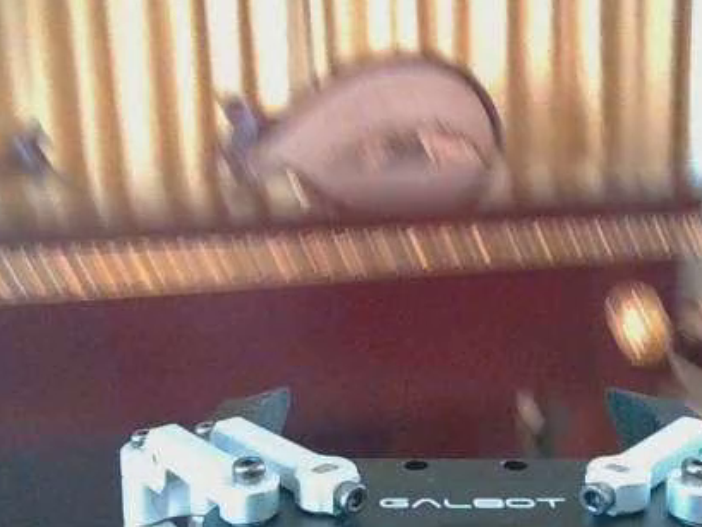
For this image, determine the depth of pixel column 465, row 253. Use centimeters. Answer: 55.3 cm
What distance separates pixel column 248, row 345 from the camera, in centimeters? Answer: 56.2 cm
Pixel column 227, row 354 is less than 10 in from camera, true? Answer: No
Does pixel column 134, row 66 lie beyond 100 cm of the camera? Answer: Yes
